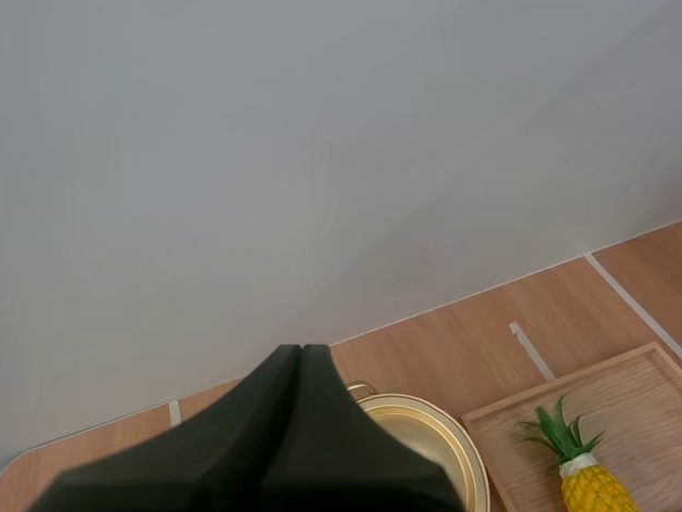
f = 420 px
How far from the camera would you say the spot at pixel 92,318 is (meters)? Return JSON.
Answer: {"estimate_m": 0.371}
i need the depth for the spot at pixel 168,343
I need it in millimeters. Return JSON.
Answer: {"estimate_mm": 437}
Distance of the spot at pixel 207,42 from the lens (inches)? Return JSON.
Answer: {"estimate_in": 9.1}
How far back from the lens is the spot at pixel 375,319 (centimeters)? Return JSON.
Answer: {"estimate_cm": 54.9}
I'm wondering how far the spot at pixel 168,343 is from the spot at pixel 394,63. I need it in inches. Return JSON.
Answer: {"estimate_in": 13.5}
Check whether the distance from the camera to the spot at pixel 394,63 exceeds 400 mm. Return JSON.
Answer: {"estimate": false}
